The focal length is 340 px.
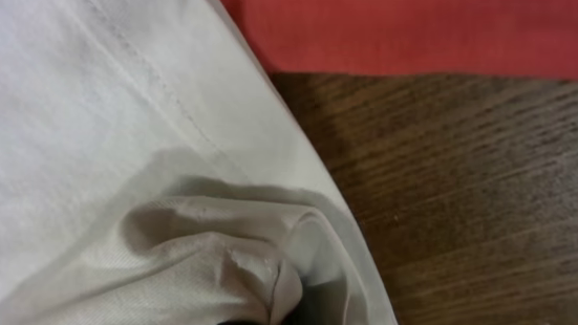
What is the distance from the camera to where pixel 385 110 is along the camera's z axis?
0.078m

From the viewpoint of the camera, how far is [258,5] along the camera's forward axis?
7.4 cm

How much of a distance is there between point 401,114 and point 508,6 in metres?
0.028

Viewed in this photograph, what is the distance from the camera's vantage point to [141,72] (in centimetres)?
8.5

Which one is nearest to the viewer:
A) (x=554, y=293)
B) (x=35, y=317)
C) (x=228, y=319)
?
(x=228, y=319)

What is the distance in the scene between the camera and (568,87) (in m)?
0.072

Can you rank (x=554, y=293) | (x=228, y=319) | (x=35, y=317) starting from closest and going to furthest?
1. (x=228, y=319)
2. (x=554, y=293)
3. (x=35, y=317)

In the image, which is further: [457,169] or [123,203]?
[123,203]

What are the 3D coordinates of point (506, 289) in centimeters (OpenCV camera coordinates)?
(5.6, 3.3, 8.9)

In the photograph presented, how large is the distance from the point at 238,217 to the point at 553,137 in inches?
3.00

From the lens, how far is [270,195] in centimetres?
9.2

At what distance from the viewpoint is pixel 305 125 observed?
0.082 m

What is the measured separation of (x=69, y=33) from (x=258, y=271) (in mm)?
79

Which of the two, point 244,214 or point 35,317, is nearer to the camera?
point 244,214

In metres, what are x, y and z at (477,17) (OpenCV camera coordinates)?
(0.037, -0.028, 0.067)

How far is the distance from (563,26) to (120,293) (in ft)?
0.422

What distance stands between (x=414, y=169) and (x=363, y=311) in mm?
43

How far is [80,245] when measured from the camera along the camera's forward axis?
0.356 ft

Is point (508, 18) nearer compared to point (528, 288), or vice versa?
point (508, 18)

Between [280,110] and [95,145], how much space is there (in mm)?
56

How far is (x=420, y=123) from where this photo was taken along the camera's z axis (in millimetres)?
78

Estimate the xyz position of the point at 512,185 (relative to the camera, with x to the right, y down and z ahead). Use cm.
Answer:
(5.2, 0.5, 8.0)

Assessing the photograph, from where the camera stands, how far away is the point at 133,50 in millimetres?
84
